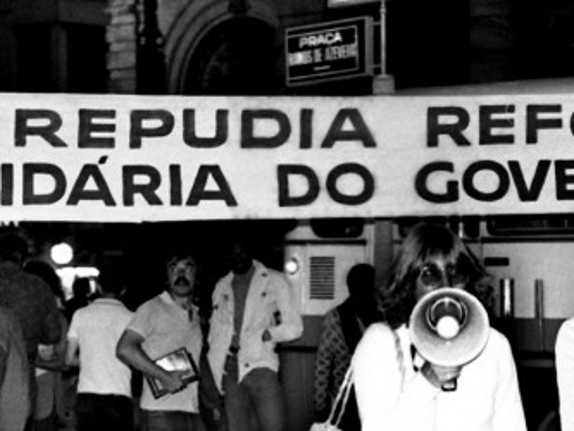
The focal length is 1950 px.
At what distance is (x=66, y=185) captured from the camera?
10.7 m

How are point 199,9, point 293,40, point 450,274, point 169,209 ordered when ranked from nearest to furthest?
point 450,274
point 169,209
point 293,40
point 199,9

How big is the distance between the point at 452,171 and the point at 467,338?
5677 millimetres

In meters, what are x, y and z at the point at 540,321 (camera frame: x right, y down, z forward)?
(1.92, 0.81, 14.87)

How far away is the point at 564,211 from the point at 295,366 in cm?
583

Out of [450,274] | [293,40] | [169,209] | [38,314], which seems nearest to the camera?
[450,274]

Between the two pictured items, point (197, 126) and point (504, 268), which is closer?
point (197, 126)

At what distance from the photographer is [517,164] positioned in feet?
37.8

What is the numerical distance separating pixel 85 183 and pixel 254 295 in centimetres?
317

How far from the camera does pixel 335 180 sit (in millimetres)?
11184

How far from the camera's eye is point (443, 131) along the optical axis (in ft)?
37.3

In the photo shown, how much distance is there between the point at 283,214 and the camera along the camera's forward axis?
36.5ft

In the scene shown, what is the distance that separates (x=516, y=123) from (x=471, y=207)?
561mm

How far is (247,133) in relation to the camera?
11.0m

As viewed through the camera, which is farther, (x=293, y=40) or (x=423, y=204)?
(x=293, y=40)

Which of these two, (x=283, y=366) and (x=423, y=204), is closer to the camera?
(x=423, y=204)

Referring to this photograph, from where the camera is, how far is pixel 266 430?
13394 mm

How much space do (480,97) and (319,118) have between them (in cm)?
102

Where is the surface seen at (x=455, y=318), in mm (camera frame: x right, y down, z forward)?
(497, 302, 5756)

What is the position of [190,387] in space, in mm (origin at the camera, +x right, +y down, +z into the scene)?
(-567, 1007, 11410)

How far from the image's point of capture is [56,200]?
35.0 ft

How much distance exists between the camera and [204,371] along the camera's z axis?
13489 mm

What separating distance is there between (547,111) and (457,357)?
5.93 metres
